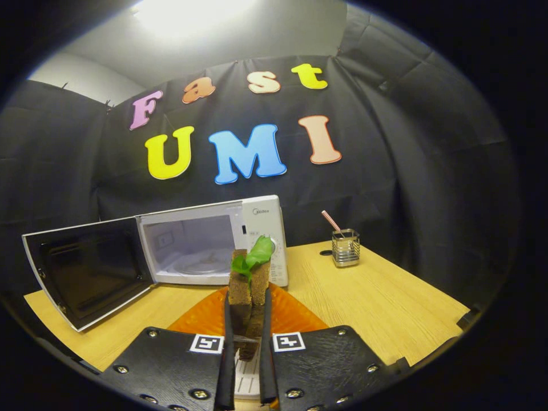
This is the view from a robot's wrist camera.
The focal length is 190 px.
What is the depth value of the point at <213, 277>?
17.0 inches

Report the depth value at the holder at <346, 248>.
18.7 inches

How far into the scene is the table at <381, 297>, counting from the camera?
10.8 inches

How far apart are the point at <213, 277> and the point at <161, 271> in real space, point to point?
7.1 inches

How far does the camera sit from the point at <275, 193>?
32.5 inches

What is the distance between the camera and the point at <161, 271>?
17.9 inches

